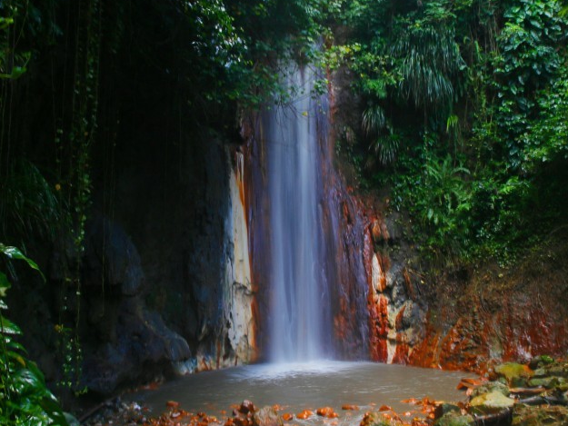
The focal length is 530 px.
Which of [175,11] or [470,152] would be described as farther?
[470,152]

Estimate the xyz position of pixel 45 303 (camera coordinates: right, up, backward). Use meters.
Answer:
(-2.16, -0.82, -4.79)

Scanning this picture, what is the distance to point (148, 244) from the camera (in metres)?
7.04

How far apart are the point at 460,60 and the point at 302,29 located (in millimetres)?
3802

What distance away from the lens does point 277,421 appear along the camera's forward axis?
179 inches

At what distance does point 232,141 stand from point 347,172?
2.69m

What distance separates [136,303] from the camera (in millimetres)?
6264

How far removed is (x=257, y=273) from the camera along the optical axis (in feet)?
28.7

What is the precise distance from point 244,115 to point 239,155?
67 cm

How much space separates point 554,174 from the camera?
8.41m

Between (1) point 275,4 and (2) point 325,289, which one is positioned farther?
(2) point 325,289

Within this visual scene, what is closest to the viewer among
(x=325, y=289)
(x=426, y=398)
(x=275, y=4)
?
(x=426, y=398)

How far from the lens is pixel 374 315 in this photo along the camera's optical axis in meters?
8.88

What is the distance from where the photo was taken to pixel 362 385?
6459 mm

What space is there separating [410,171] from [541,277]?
10.2 ft

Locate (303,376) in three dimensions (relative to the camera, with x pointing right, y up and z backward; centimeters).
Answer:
(26, -215, -700)

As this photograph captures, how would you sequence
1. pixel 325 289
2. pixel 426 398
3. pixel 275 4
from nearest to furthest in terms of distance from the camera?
pixel 426 398 < pixel 275 4 < pixel 325 289

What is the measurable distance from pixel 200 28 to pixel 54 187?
8.26 ft

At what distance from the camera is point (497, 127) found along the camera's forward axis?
379 inches

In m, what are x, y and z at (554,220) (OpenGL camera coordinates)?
(4.16, -0.11, -8.22)

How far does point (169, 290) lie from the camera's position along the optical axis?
722cm

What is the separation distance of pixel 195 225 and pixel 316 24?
367 cm

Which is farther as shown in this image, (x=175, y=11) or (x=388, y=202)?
(x=388, y=202)
